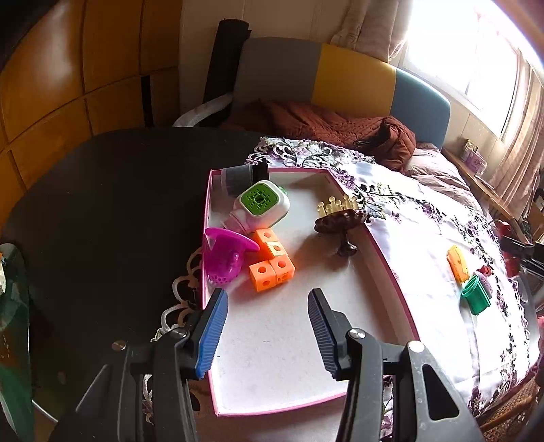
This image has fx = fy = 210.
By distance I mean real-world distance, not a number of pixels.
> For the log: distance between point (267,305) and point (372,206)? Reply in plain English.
Roughly 25.9 centimeters.
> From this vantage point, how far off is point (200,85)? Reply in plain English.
It's about 104.8 centimeters away.
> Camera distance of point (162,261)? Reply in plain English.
Roughly 21.5 centimeters from the viewpoint.
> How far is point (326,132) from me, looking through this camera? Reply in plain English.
Close to 63.5 centimeters.
